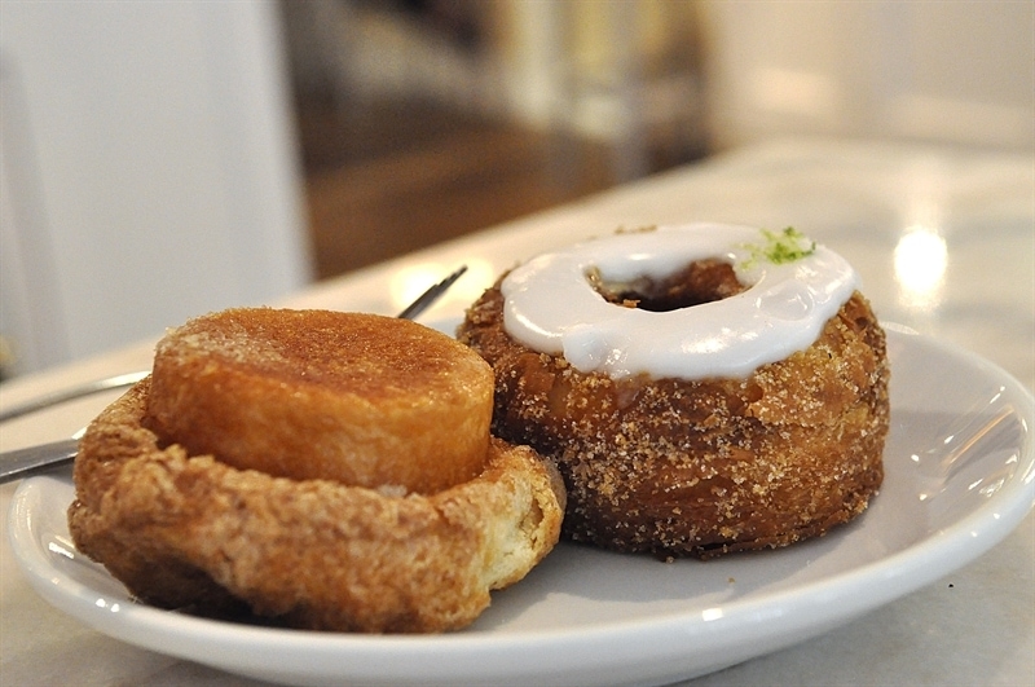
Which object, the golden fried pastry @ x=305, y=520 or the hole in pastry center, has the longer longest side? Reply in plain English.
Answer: The golden fried pastry, by longest dimension.
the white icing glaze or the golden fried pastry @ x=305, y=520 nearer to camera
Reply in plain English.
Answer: The golden fried pastry is nearer the lens.
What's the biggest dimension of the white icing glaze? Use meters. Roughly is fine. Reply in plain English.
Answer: Approximately 0.07 meters.
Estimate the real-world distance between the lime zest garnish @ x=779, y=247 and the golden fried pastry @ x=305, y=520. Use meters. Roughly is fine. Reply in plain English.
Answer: It's about 0.14 meters.
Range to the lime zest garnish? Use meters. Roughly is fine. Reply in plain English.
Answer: I'd say 0.39 meters.
